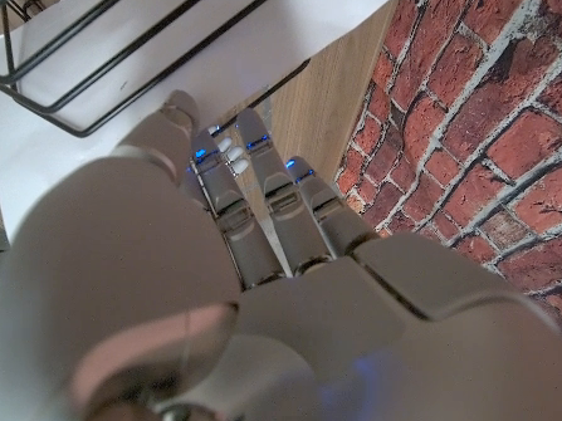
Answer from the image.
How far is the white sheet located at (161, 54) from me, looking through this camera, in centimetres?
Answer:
Approximately 13.9 centimetres.
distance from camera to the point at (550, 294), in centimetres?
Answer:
Approximately 48.8 centimetres.
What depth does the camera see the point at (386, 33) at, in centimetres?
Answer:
Approximately 53.9 centimetres.
